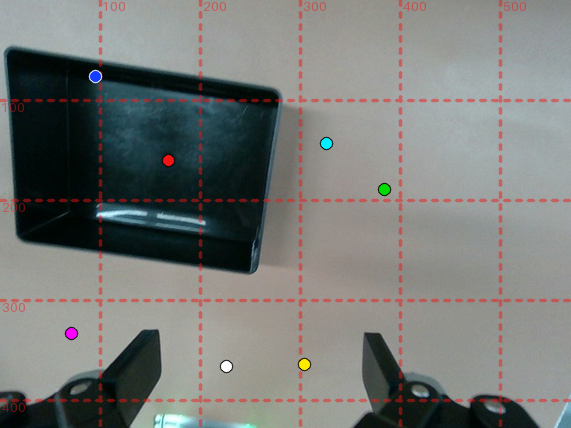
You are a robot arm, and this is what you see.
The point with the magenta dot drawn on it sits 0.590m from the camera.
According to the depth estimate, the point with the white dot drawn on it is 0.609m from the camera.
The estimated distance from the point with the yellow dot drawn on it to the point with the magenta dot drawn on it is 0.407m.
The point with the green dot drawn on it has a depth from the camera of 0.532m.
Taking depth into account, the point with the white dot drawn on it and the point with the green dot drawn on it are 0.408m apart.
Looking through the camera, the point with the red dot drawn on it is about 0.517m away.
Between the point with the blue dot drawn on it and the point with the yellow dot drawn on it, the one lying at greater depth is the point with the yellow dot drawn on it.
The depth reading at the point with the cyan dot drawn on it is 0.515m.
